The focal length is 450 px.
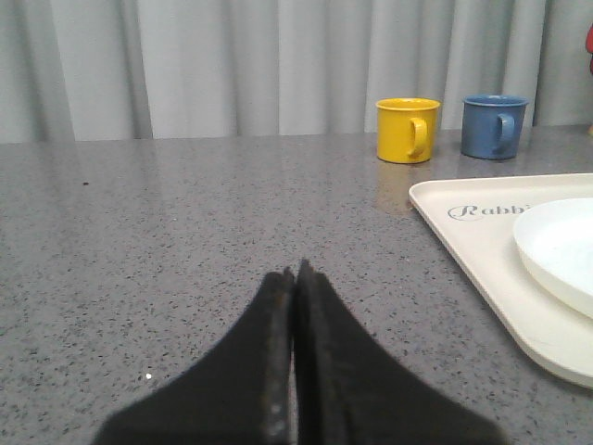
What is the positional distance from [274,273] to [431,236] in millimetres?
269

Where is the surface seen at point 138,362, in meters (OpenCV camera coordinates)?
(-0.082, 0.084, 0.238)

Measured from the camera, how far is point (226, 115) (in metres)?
0.704

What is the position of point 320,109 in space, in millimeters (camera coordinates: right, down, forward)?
(36, -144, 710)

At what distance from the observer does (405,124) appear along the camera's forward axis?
529 mm

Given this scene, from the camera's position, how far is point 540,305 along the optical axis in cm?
27.1

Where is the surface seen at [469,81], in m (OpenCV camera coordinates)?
(0.267, -0.187, 0.709)

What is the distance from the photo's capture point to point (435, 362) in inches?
9.07

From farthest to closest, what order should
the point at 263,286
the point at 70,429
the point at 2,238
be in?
the point at 2,238, the point at 70,429, the point at 263,286

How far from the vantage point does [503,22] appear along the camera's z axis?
2.284 ft

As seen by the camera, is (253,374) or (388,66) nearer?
(253,374)

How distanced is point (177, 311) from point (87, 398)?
0.235 feet

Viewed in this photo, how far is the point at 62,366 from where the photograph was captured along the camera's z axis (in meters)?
0.237

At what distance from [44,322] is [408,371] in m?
0.264

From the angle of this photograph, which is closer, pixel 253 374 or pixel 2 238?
pixel 253 374

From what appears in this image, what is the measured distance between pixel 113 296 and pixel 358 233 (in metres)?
0.189

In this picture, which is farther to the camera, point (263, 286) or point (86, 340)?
point (86, 340)

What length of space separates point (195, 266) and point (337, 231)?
0.396 ft

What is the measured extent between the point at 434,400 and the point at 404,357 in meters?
0.179

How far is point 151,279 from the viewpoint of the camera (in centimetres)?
31.5

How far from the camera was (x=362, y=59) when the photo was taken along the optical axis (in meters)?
0.701

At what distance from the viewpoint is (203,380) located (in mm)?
69

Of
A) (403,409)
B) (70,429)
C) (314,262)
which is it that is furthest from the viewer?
(314,262)
